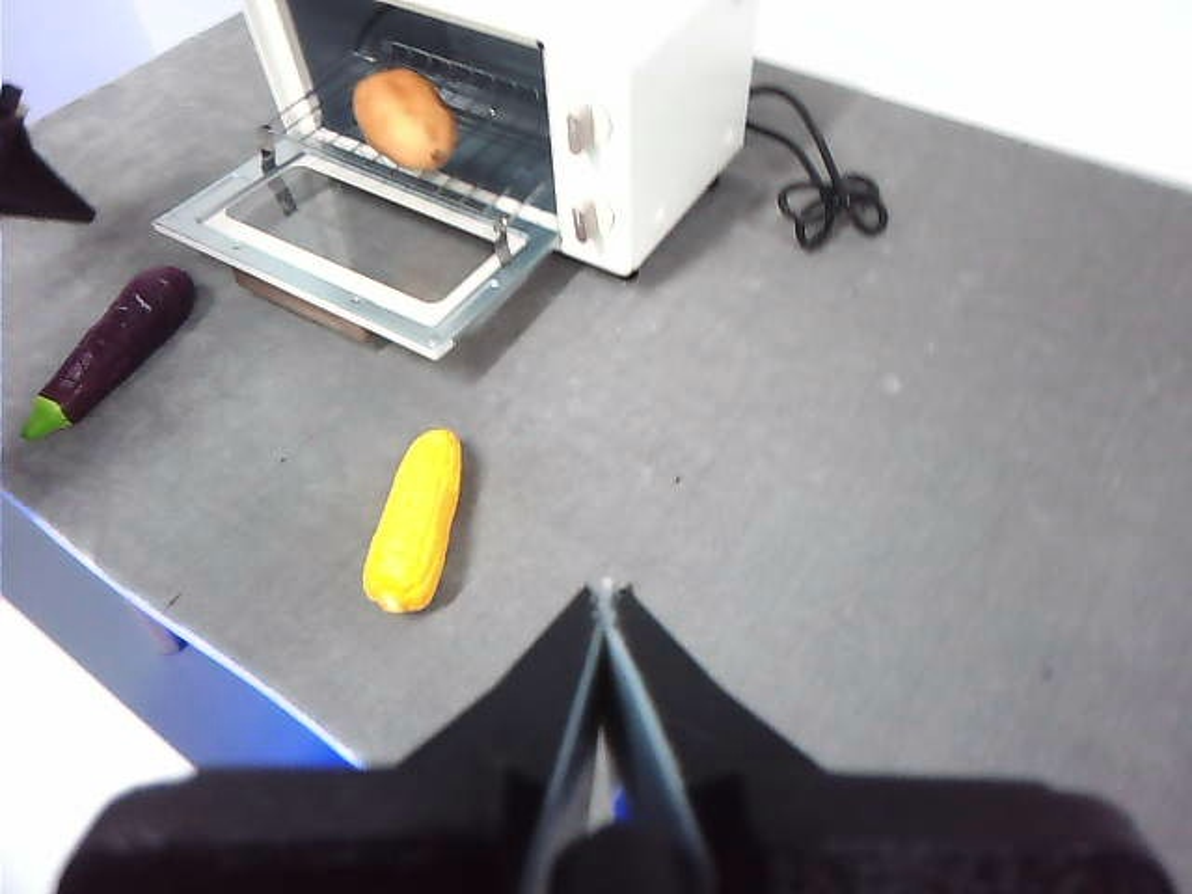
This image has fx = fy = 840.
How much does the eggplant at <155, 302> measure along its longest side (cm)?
16.6 centimetres
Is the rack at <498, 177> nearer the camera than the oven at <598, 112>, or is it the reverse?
the oven
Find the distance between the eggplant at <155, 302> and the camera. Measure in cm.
63.1 centimetres
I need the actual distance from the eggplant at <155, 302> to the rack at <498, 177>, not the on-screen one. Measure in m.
0.284 metres
